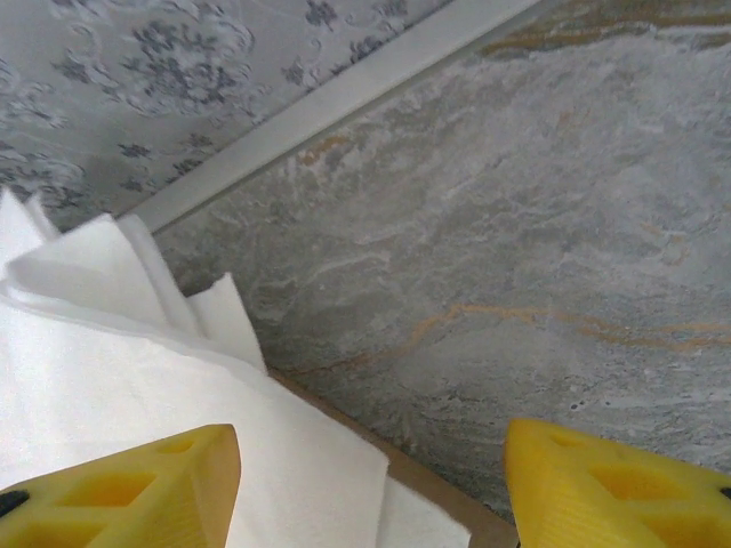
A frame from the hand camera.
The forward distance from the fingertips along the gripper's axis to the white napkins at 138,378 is 3.2 cm.
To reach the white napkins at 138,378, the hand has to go left.
